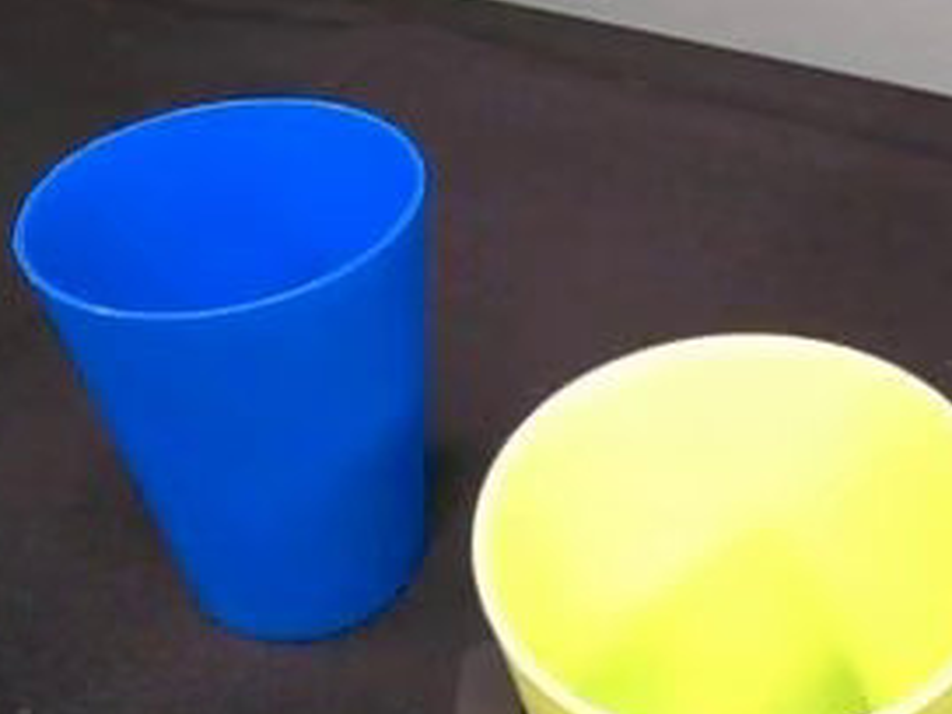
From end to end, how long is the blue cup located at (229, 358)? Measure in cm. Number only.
9
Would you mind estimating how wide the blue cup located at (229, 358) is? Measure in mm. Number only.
54
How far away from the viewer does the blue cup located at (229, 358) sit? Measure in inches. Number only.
8
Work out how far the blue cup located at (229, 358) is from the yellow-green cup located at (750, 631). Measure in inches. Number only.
3
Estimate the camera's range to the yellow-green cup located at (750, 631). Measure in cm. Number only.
19
